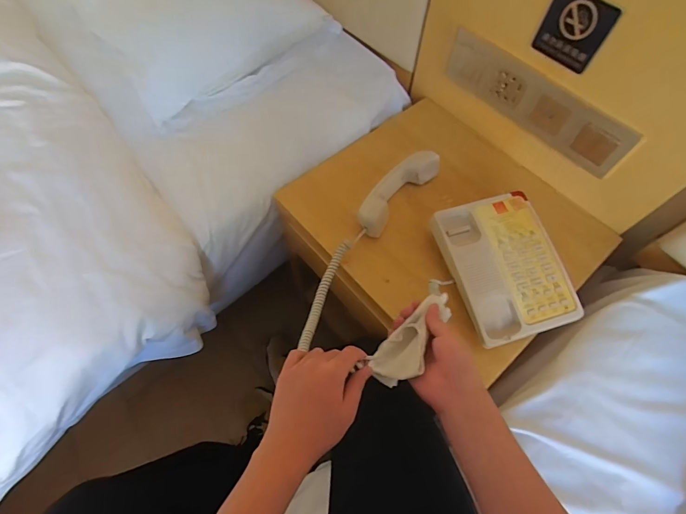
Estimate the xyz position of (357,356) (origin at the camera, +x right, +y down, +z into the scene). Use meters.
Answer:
(0.017, 0.115, 0.423)

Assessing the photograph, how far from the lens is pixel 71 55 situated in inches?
32.10

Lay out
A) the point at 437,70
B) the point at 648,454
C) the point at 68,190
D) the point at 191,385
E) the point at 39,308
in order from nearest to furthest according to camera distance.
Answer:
the point at 648,454 → the point at 39,308 → the point at 68,190 → the point at 437,70 → the point at 191,385

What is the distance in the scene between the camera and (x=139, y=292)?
0.585 m

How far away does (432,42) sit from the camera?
2.385 ft

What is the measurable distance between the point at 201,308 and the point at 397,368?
0.400m

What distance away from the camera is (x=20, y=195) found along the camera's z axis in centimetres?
59.2

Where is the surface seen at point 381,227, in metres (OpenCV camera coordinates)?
(0.066, -0.051, 0.635)

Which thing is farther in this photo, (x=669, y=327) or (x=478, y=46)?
(x=478, y=46)

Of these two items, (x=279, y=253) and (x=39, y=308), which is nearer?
(x=39, y=308)

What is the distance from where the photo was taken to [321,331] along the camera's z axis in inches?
39.72

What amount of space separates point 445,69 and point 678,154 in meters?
0.420

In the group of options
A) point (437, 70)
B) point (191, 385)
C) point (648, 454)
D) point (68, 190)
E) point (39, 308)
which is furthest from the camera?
point (191, 385)

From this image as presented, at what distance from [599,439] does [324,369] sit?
40.2 cm

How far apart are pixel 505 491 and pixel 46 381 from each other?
619 millimetres

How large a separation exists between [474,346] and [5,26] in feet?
3.944

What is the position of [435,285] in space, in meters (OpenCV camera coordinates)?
(0.143, 0.044, 0.566)

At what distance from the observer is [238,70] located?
2.656ft

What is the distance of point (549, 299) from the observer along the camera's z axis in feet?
1.844

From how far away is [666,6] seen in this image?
0.552m

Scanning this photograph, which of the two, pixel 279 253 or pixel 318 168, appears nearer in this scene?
pixel 318 168

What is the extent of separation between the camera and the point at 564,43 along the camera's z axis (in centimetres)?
55.6

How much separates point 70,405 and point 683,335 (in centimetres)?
93.4
